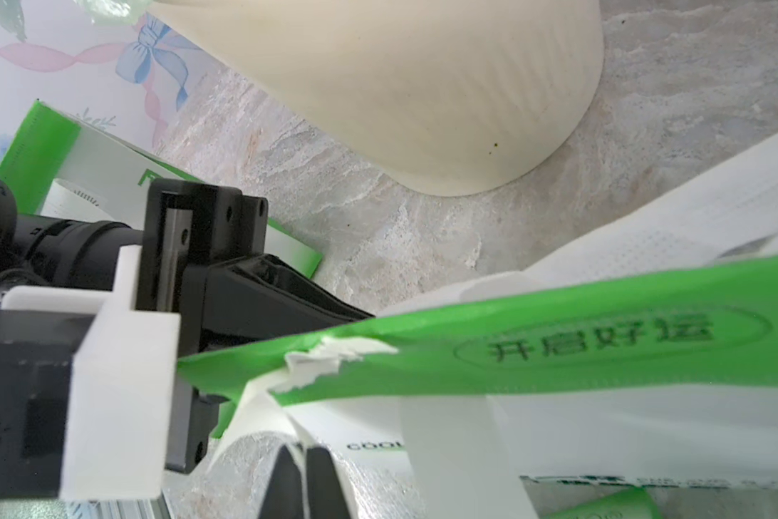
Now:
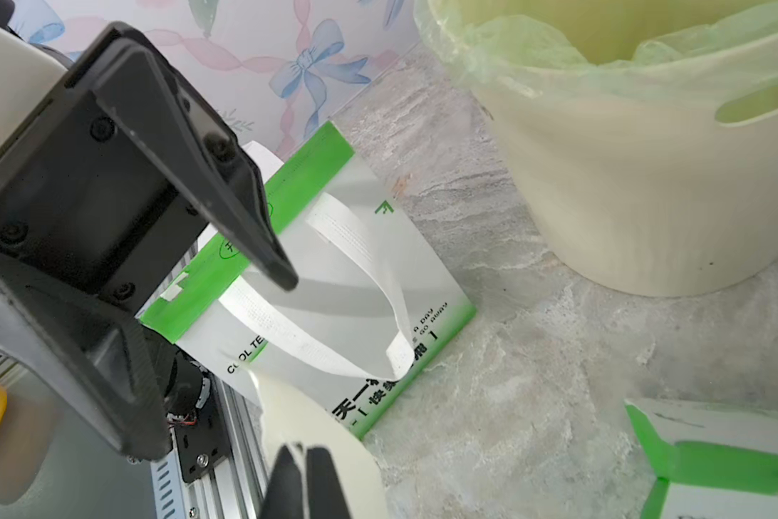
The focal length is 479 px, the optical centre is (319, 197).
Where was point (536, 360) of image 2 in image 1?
[379, 290]
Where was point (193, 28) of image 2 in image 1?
[3, 35]
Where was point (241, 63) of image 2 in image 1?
[73, 58]
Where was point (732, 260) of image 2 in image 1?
[518, 136]
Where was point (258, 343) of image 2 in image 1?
hidden
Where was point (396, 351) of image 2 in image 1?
hidden
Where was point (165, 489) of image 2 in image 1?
[75, 513]
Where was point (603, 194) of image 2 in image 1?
[330, 102]
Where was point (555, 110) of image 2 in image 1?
[192, 22]
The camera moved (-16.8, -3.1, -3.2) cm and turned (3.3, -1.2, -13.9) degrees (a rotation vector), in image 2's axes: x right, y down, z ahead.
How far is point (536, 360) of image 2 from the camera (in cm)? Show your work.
Match in image 1: (379, 290)
Lens distortion: small, but non-square pixels can throw off triangulation
Estimated depth ≈ 45.8 cm
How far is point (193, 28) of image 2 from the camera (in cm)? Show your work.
Match in image 1: (3, 35)
Lens distortion: small, but non-square pixels can throw off triangulation
Estimated depth ≈ 68.3 cm
